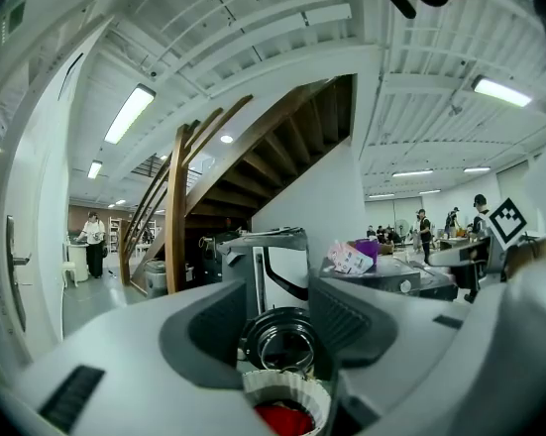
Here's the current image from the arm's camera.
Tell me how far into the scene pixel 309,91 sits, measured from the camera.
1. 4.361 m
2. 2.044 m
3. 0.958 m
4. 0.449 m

3

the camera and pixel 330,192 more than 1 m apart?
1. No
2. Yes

2

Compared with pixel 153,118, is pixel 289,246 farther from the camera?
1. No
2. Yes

1

